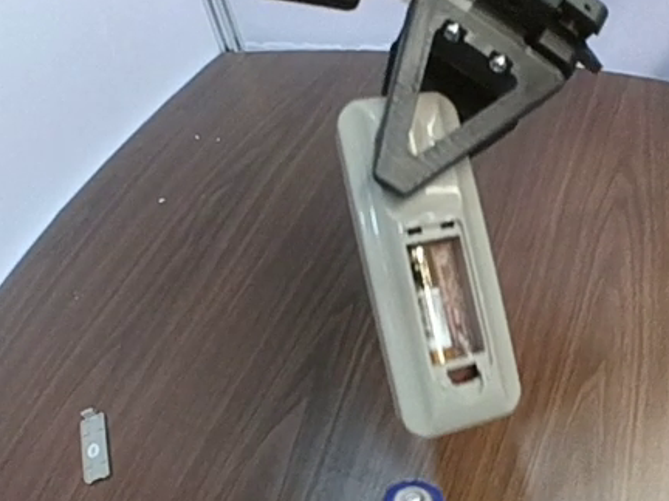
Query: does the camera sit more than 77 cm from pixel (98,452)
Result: no
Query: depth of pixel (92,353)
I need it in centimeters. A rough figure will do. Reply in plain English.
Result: Estimated at 43 cm.
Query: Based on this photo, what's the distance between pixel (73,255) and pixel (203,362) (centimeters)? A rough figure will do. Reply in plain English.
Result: Roughly 25 cm.
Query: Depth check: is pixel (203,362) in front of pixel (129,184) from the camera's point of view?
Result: yes
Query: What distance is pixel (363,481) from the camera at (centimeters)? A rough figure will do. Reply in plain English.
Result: It's about 30 cm away.
